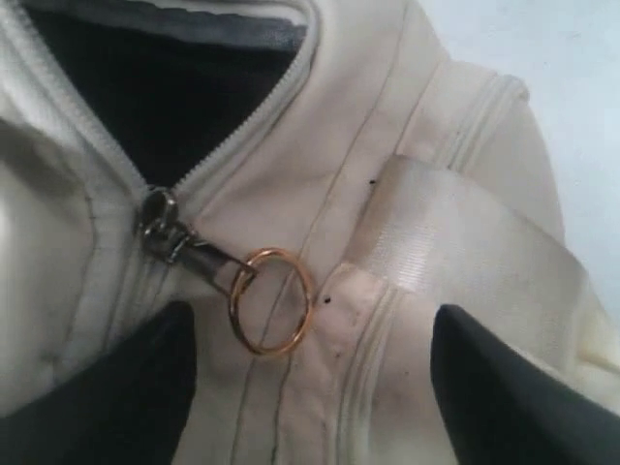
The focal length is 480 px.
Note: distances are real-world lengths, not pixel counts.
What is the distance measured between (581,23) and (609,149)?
11.2 centimetres

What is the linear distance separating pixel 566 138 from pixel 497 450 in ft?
0.85

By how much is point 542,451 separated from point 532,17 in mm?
359

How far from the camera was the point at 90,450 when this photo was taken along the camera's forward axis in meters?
0.07

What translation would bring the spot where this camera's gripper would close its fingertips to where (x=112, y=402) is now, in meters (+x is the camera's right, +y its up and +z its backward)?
(-0.032, 0.002, 0.044)

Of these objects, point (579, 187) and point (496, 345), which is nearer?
point (496, 345)

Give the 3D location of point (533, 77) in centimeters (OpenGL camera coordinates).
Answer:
(15.1, 9.0, -32.3)

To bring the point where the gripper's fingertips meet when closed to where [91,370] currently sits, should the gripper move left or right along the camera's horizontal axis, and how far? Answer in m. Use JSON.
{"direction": "left", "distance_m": 0.040}

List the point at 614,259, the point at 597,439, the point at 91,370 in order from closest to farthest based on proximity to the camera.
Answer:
the point at 597,439 < the point at 91,370 < the point at 614,259

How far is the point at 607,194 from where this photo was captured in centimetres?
27.3

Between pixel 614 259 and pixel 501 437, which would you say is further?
pixel 614 259

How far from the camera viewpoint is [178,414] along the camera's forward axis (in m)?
0.10

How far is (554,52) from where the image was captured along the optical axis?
13.08 inches

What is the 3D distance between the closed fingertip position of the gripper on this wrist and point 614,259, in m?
0.21

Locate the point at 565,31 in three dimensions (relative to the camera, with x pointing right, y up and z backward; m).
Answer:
(0.182, 0.127, -0.341)

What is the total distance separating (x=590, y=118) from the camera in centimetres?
30.0

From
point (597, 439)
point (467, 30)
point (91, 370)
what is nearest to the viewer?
point (597, 439)

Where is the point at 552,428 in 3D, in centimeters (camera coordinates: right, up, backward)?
(3.4, -3.0, -6.7)

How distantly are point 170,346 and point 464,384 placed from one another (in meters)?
0.06

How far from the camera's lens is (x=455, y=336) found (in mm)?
102

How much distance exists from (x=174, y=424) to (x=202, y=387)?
0.02 metres

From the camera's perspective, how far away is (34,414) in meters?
0.07

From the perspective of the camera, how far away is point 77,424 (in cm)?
6.8

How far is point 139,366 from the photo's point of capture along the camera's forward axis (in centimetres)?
8.6

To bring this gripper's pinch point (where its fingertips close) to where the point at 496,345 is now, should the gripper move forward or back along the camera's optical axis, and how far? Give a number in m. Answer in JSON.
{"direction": "back", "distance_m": 0.026}

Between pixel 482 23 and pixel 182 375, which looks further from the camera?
pixel 482 23
